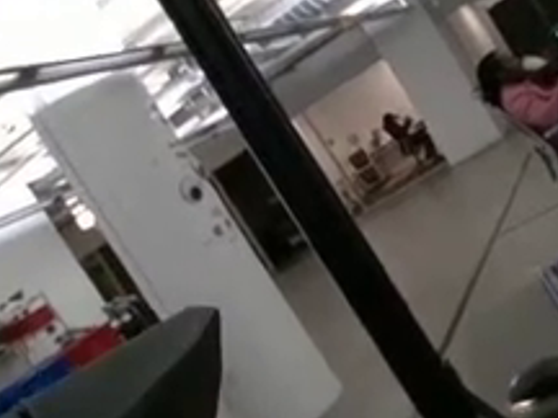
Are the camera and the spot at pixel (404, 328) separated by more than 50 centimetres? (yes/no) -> Yes
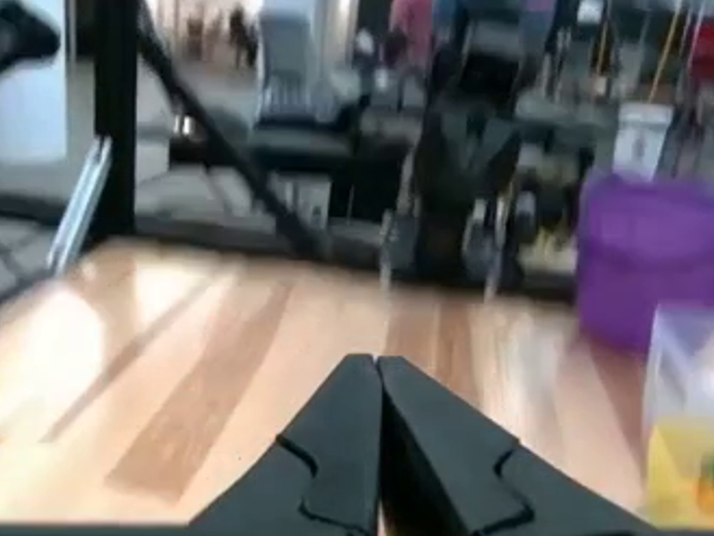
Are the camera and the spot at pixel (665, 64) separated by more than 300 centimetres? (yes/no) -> Yes
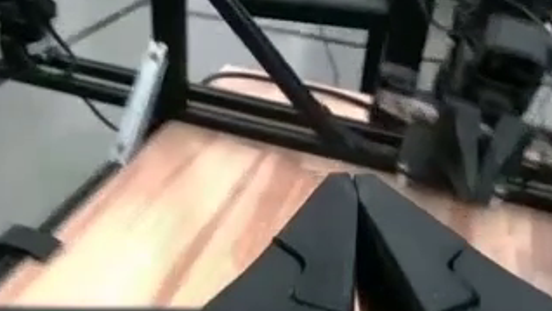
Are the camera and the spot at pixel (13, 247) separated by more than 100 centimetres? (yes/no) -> No
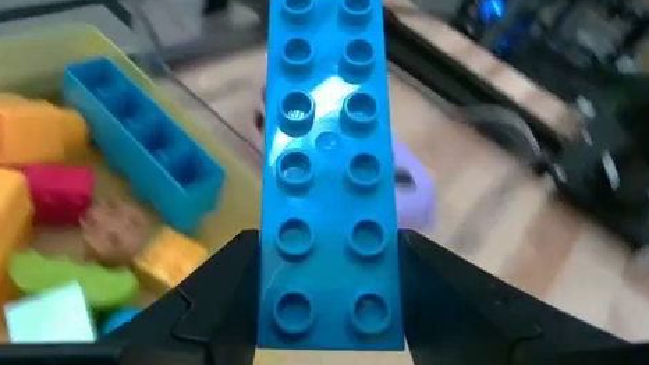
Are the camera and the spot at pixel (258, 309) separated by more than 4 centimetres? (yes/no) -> Yes
